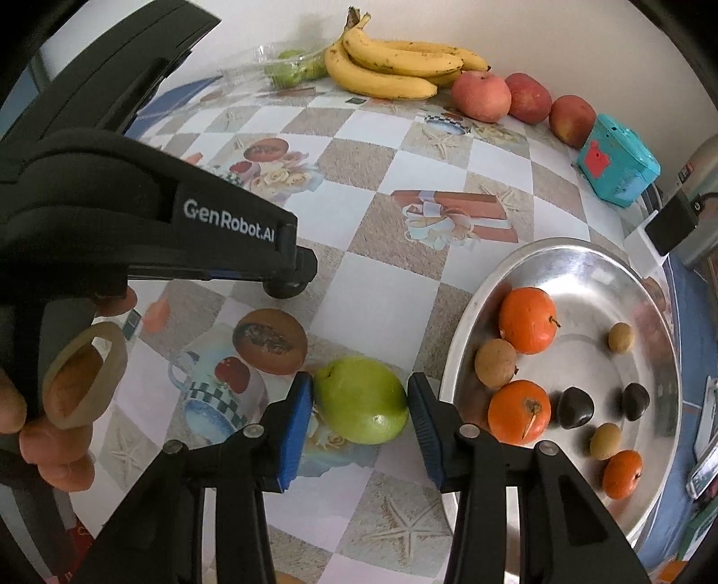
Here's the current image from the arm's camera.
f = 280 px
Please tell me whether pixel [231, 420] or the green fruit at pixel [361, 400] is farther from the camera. Pixel [231, 420].
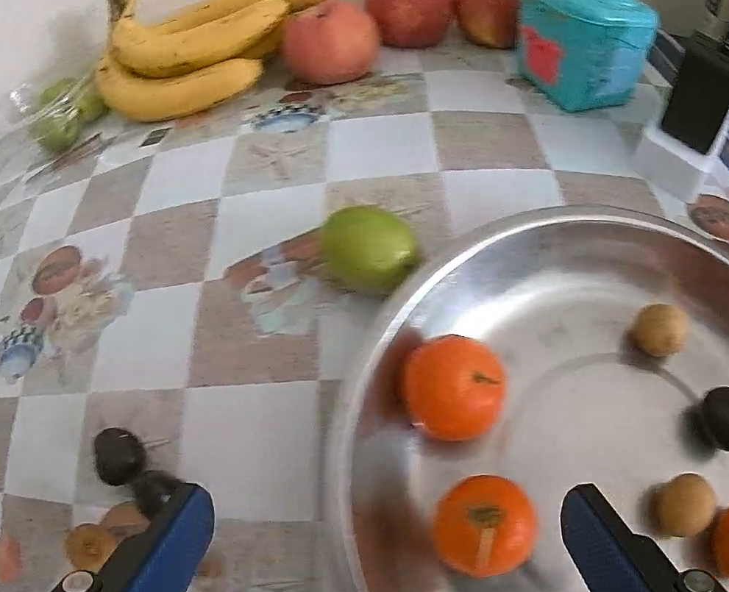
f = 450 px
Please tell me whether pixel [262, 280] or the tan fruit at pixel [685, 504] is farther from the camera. Pixel [262, 280].
